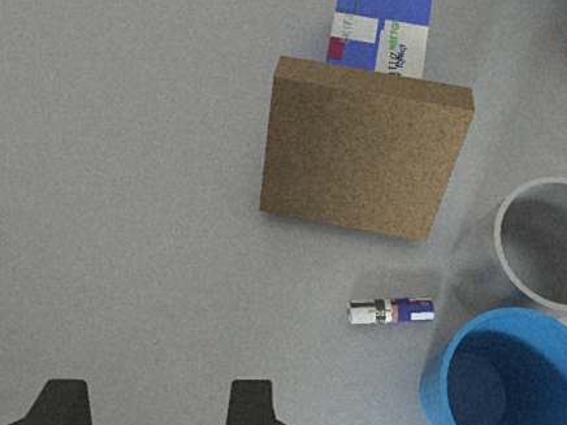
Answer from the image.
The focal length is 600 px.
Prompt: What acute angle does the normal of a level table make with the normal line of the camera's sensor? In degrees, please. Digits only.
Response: 17

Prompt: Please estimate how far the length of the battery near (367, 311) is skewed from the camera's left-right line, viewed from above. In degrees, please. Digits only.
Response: 2

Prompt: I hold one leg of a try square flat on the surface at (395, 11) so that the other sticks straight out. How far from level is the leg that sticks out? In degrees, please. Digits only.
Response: 90

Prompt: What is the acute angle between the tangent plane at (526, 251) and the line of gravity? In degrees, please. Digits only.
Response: 90

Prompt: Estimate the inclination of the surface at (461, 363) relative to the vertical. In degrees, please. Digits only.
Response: 90

